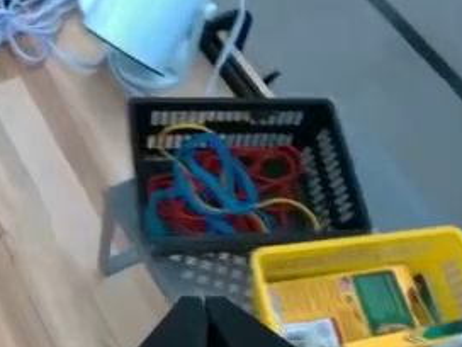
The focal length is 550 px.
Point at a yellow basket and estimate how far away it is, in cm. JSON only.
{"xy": [432, 249], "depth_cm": 37.6}
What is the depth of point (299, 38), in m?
2.03
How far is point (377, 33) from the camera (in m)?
2.10
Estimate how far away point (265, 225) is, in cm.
40.5
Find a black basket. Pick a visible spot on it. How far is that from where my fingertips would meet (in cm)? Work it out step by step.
Where the fingertips would meet: at (205, 317), depth ≈ 10.9 cm
Black basket: at (281, 121), depth ≈ 42.1 cm
Forward = object depth - fingertip depth = 42.1 - 10.9 = 31.2 cm
Right of the fingertips ≈ 8.8 cm
Down from the fingertips ≈ -9.6 cm
Distance = √(forward² + right² + down²) = √(31.2² + 8.8² + (-9.6)²) = 33.8 cm
